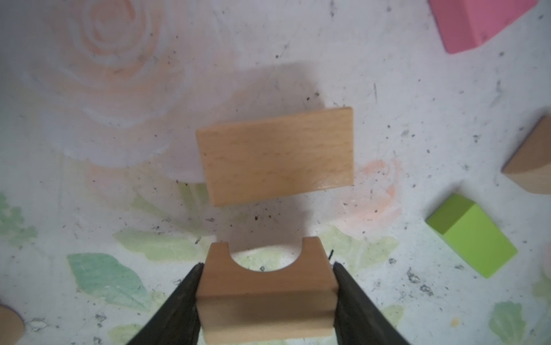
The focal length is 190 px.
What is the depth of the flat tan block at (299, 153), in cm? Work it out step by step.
Real size: about 5.8 cm
Edge pixels: (203, 168), (353, 146)
Apparent size = sqrt((353 - 203)^2 + (168 - 146)^2) = 152 px
Distance = focal length * real size / apparent size = 190 * 5.8 / 152 = 7.2 cm
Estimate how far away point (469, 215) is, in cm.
10.8
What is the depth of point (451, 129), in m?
0.108
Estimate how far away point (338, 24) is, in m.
0.091
